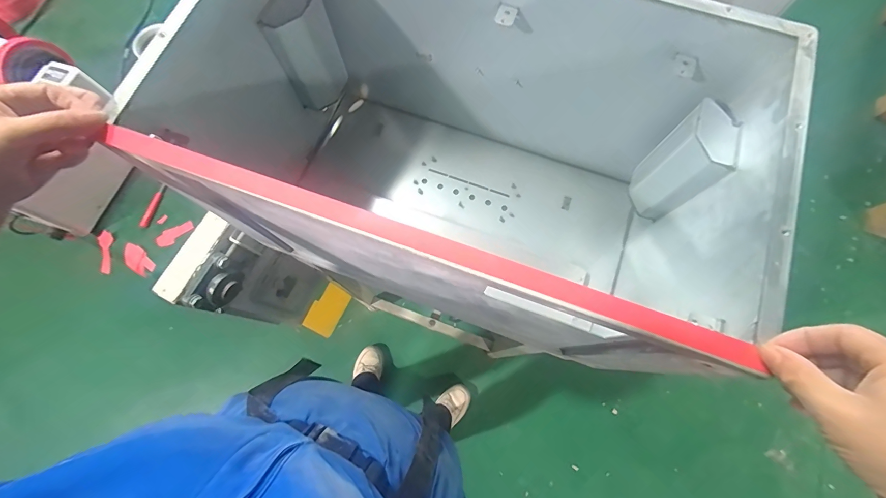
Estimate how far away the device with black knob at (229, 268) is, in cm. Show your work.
Edge pixels: (178, 251), (303, 319)
Physical size: about 28.4 cm
Size in pixels = sqrt((303 - 178)^2 + (319 - 251)^2) = 142 px
Focal length: about 380 px
Depth = focal length * physical size / size in pixels = 380 * 28.4 / 142 = 76.0 cm
